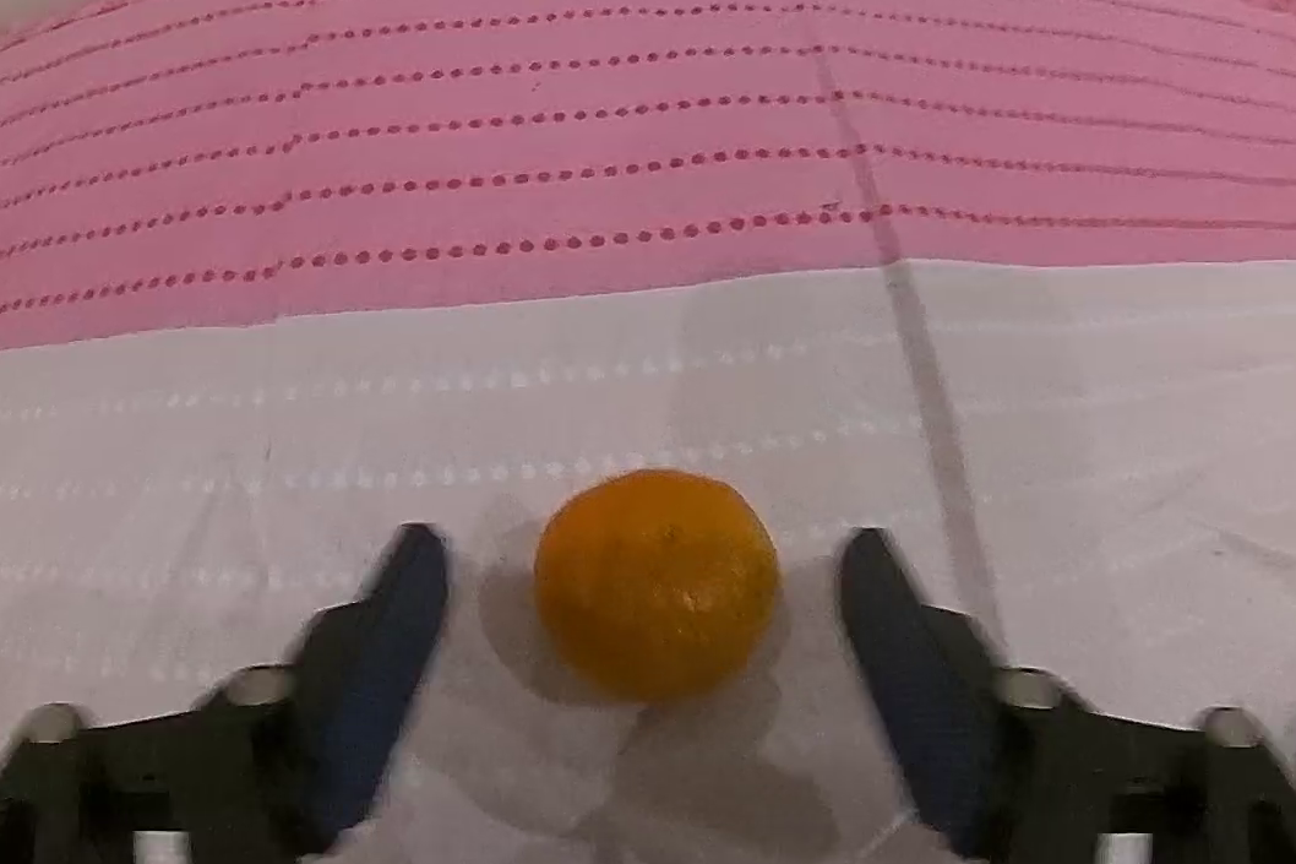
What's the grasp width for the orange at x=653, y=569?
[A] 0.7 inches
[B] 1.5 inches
B
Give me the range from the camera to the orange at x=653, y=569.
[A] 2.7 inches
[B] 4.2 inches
B
